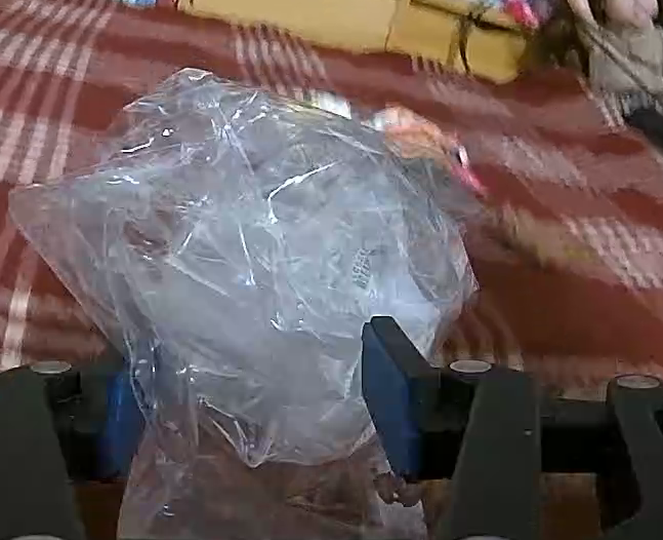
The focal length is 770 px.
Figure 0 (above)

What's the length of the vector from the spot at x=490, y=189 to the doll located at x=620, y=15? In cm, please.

42.8 cm

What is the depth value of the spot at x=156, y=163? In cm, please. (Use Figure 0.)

16.9 cm

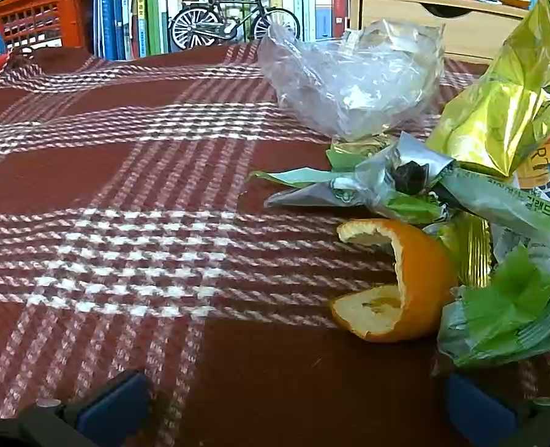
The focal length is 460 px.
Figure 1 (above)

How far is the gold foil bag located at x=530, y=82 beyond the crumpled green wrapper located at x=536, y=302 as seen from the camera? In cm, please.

5.0 cm

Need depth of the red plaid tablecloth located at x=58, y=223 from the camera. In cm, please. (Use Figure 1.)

23.1 cm

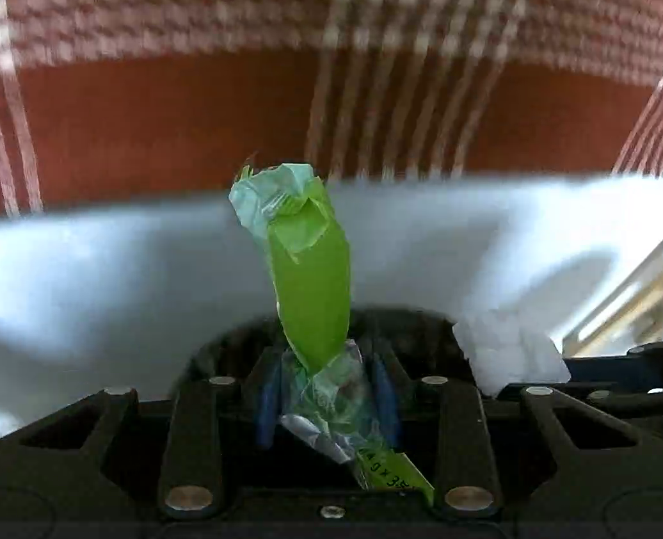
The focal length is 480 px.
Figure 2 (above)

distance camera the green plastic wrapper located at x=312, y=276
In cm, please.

13.2 cm

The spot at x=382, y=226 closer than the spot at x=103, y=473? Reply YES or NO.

NO

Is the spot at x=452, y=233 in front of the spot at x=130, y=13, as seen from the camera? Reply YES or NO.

NO

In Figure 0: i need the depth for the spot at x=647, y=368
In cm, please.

35.6 cm

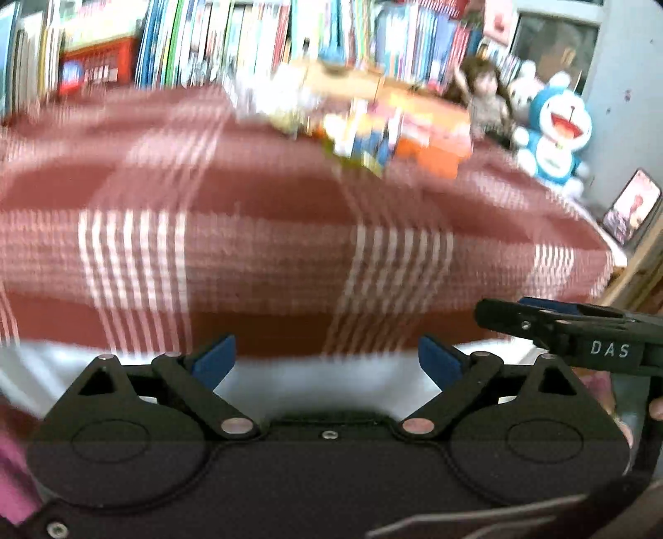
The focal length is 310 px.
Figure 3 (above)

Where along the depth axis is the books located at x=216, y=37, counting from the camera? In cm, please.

56.6 cm

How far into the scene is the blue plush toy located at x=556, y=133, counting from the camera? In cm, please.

50.3 cm

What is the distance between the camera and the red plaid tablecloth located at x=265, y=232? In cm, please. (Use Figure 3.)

20.6 cm

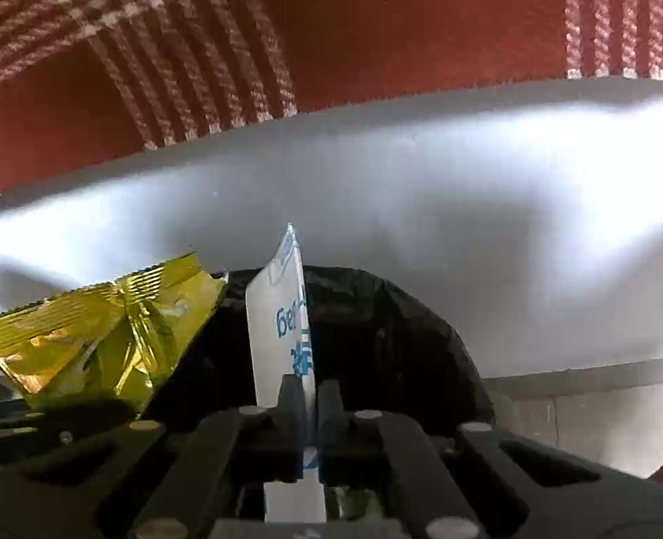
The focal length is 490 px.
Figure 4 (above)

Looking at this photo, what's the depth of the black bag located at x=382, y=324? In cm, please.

28.4 cm

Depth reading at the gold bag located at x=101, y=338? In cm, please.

18.2 cm

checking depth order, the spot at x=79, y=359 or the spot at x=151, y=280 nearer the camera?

the spot at x=79, y=359

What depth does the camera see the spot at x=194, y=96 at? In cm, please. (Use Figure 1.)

39.2 cm

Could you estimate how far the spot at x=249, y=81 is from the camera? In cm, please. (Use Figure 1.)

43.0 cm

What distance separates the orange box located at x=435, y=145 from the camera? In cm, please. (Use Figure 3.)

35.3 cm

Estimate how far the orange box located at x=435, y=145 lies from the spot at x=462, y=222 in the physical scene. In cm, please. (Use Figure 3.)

14.0 cm

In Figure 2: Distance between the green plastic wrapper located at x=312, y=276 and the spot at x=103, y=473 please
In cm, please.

8.1 cm

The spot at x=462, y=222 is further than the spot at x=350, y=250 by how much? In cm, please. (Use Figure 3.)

4.2 cm

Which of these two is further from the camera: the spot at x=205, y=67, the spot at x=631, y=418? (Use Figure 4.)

the spot at x=631, y=418

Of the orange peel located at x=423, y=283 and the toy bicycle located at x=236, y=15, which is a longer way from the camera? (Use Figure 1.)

the toy bicycle

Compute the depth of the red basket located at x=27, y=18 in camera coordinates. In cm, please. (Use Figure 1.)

54.9 cm

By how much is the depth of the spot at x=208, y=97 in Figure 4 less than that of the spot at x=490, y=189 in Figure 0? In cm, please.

30.9 cm

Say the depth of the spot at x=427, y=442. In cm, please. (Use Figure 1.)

12.5 cm

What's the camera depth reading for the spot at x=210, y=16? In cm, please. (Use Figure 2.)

15.0 cm

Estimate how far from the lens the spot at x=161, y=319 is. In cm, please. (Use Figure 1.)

17.3 cm

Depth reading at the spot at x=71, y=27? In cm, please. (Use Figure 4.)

18.5 cm

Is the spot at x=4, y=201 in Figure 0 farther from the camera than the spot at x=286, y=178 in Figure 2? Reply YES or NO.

YES

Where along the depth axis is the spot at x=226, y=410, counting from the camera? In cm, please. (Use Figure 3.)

6.3 cm

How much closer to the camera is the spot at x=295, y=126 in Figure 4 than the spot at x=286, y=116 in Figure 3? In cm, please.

5.4 cm

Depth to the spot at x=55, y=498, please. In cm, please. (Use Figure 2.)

5.5 cm

